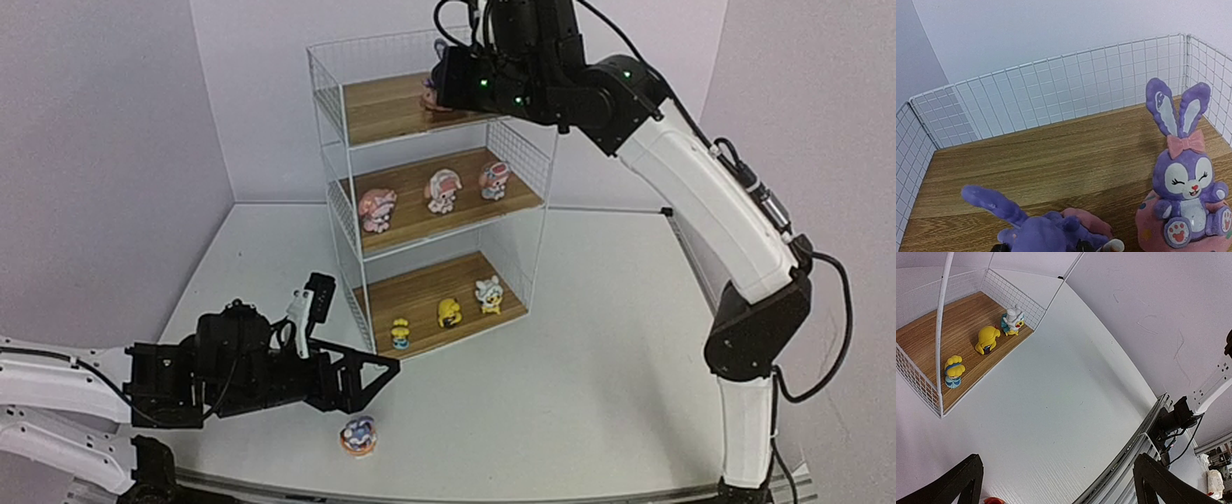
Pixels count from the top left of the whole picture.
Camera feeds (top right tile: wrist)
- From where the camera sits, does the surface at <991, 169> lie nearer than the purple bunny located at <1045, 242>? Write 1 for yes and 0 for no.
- 0
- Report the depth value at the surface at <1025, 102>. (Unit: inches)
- Around 24.5 in
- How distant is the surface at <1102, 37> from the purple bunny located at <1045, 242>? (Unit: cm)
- Around 49.3 cm
